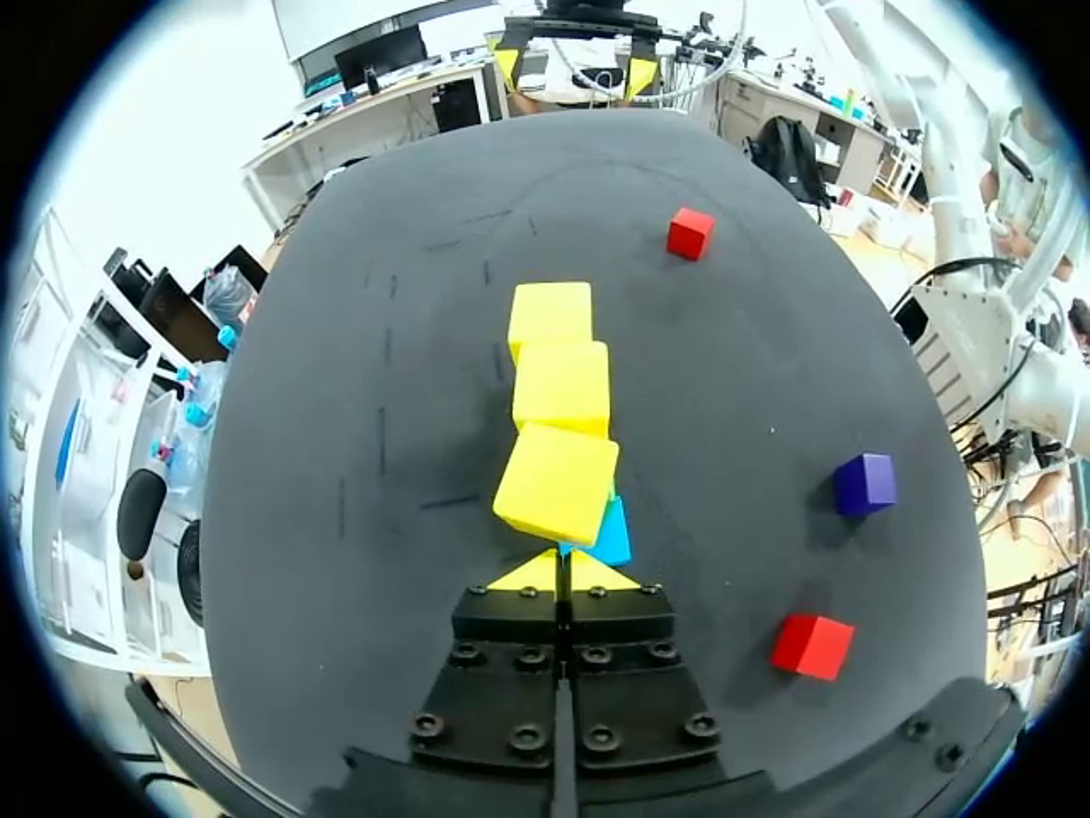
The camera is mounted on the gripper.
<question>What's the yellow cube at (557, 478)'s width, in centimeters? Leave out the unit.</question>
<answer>3.1</answer>
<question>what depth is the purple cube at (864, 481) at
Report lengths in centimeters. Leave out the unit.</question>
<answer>15.0</answer>
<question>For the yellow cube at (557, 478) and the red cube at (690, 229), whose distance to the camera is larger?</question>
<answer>red cube</answer>
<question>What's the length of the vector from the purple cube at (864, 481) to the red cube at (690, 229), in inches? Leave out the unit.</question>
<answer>8.7</answer>
